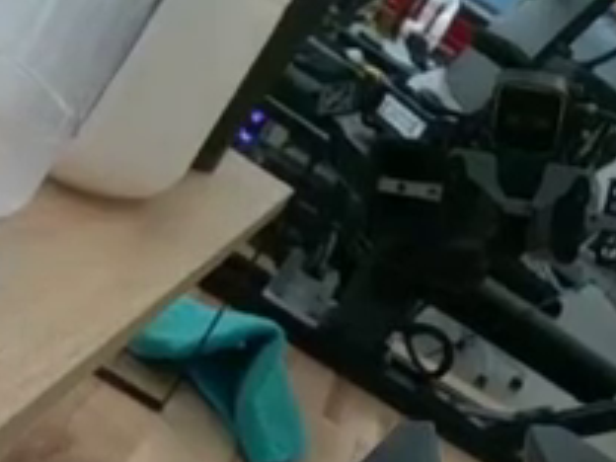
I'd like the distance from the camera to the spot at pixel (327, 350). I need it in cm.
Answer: Roughly 70.9 centimeters.
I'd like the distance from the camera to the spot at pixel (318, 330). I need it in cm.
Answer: Roughly 72.1 centimeters.
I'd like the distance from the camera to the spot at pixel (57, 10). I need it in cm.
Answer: Roughly 25.5 centimeters.
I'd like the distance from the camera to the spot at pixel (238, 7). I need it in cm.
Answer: Roughly 35.5 centimeters.
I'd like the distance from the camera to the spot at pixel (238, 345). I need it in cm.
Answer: Roughly 54.8 centimeters.
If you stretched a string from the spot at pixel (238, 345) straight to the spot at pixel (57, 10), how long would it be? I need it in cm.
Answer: Around 31.8 centimeters.
